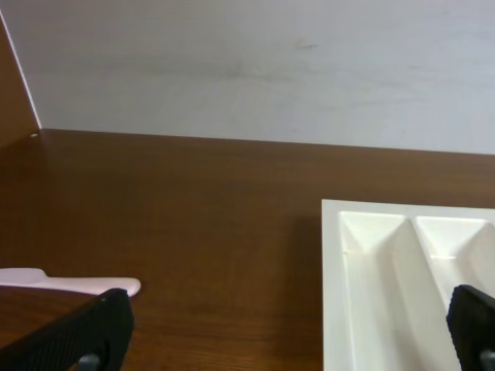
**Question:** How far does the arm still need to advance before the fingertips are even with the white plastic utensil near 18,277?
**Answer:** about 177 mm

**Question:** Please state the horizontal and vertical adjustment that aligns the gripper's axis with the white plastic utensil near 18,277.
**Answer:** 266 mm left, 148 mm down

